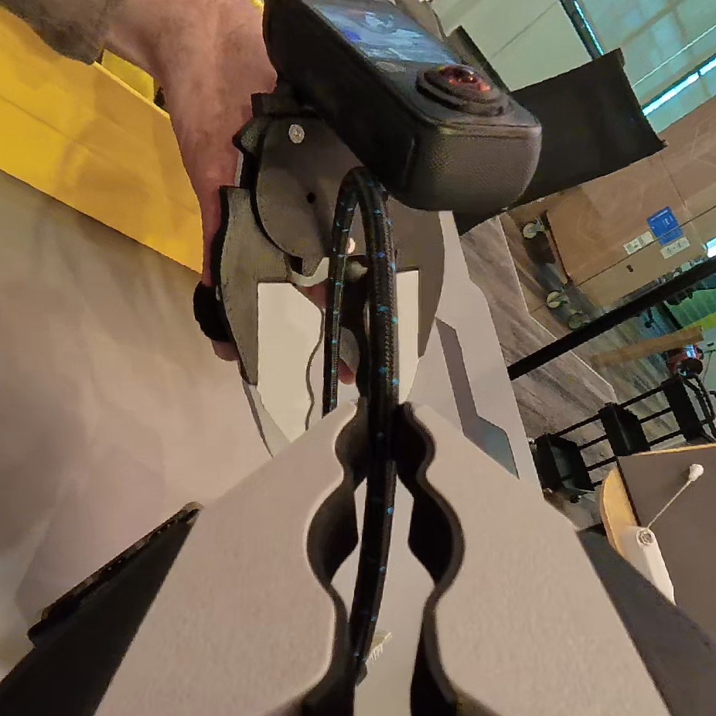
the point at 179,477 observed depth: 38 cm
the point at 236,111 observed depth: 26 cm
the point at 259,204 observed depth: 23 cm
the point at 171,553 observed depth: 9 cm
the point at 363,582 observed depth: 13 cm
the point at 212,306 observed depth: 26 cm
